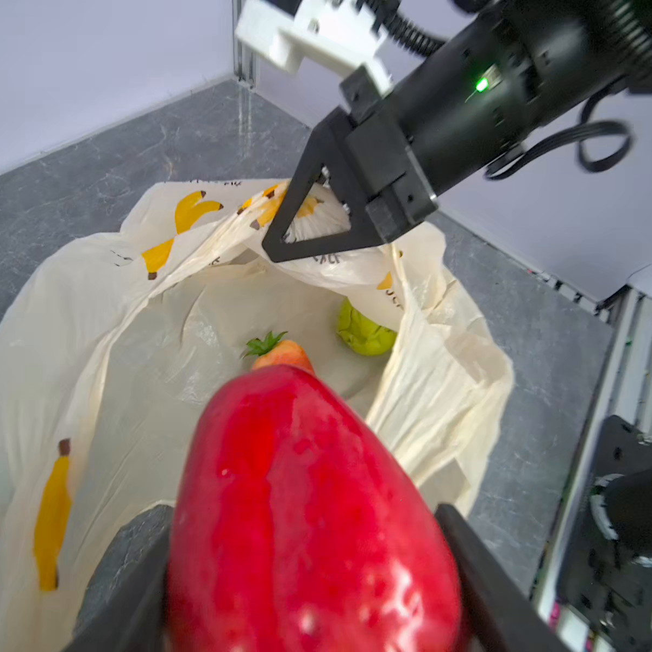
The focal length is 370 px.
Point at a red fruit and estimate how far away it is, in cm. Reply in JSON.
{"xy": [312, 560], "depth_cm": 6.1}
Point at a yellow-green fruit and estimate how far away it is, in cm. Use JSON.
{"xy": [370, 338], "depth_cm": 35.7}
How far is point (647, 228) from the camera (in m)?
0.47
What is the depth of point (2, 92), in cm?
44.2
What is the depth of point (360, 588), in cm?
5.9
